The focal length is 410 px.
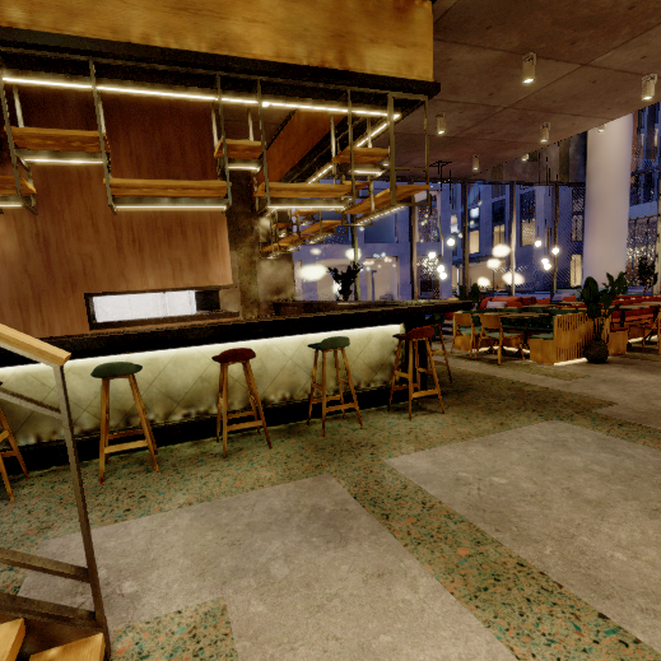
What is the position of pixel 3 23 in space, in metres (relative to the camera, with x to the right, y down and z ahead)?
(-2.64, -2.46, 3.30)

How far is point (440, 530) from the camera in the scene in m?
2.40

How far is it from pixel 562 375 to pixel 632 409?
1688mm

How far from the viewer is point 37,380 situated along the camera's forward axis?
3.63m

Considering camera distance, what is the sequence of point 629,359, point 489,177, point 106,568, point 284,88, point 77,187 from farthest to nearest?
point 489,177, point 629,359, point 77,187, point 284,88, point 106,568

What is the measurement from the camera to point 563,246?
150 ft

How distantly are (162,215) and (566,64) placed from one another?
6619 millimetres

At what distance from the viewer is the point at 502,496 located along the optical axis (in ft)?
9.07

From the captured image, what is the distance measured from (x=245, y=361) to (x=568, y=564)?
2783 mm

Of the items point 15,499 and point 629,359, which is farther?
point 629,359

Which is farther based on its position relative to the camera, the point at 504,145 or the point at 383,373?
the point at 504,145

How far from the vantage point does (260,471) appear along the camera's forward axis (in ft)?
10.9

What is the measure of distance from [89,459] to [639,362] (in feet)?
25.4

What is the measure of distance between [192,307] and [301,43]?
21.8 ft

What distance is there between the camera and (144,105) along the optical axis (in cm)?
609

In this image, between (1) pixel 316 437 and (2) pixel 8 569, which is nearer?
(2) pixel 8 569

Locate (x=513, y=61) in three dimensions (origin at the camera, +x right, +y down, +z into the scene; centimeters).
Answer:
(270, -396, 649)

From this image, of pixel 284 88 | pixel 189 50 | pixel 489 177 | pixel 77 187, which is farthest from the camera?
pixel 489 177

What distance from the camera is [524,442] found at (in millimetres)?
3666

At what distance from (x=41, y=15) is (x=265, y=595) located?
4.65 m

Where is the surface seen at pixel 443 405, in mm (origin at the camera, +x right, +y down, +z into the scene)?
(1335, 914, 4891)

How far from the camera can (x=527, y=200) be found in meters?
50.6

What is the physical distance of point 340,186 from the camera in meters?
4.65
